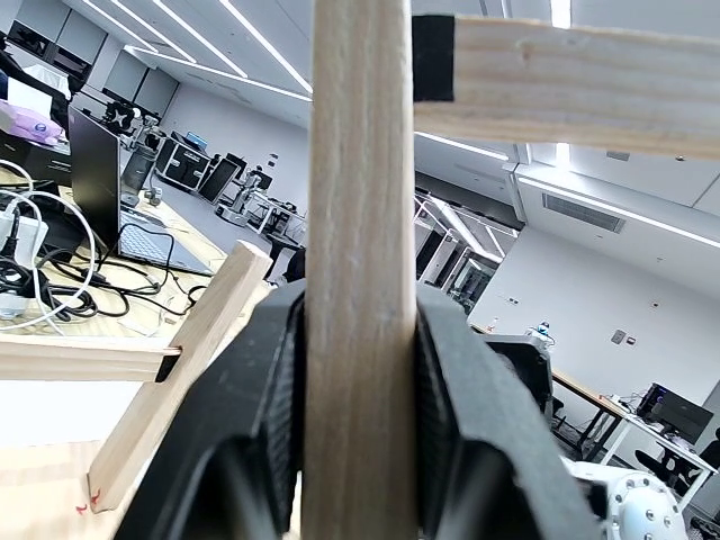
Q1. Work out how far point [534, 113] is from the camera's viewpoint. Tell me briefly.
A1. Point [534, 113] is at a depth of 11.1 cm.

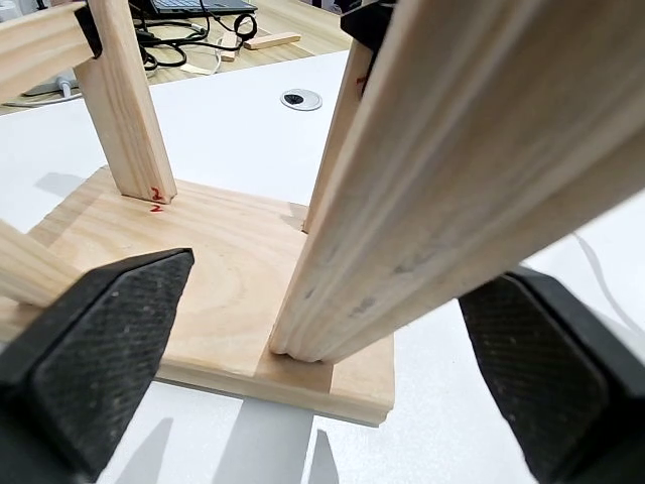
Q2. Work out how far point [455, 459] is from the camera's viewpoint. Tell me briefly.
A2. Point [455, 459] is at a depth of 15.3 cm.

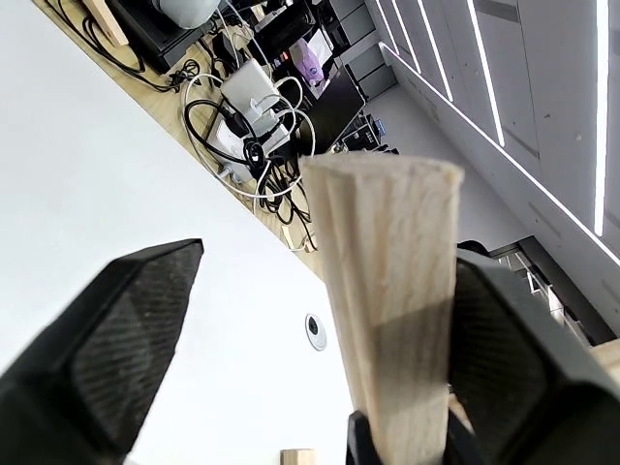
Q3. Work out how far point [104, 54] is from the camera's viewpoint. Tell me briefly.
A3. Point [104, 54] is at a depth of 34.0 cm.

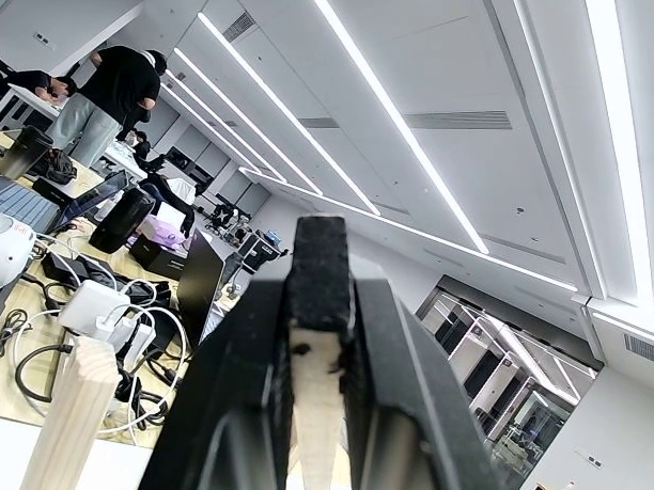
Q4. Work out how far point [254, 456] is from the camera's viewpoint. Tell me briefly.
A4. Point [254, 456] is at a depth of 5.4 cm.

